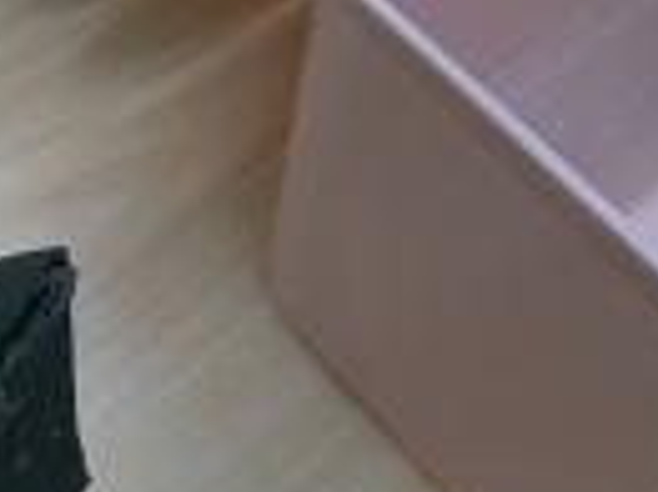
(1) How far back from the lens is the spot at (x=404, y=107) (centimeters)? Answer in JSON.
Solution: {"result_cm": 17.4}
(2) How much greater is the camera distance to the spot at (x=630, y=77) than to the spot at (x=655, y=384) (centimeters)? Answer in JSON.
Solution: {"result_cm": 16.1}
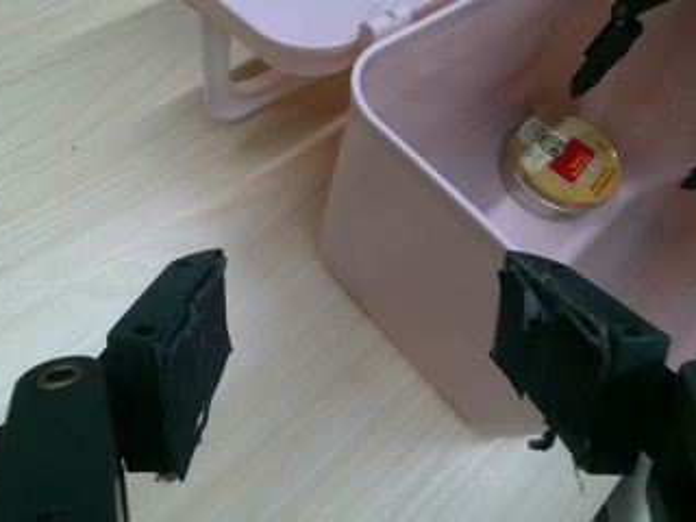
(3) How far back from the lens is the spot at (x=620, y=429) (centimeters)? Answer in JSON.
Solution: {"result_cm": 7.5}
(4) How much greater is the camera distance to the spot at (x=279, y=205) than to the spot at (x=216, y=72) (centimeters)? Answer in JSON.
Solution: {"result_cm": 4.0}
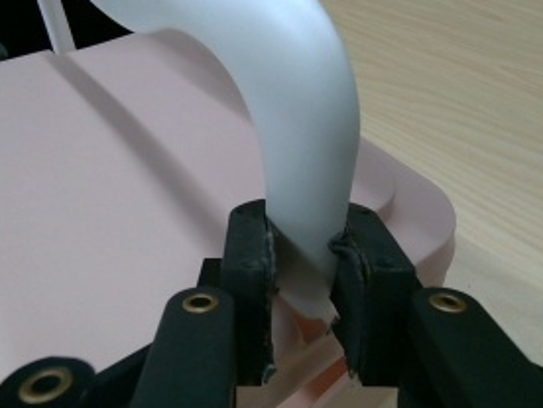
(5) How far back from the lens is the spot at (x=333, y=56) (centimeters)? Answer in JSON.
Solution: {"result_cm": 7.4}
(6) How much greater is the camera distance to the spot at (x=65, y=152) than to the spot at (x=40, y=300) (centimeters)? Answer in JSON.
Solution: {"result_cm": 6.0}
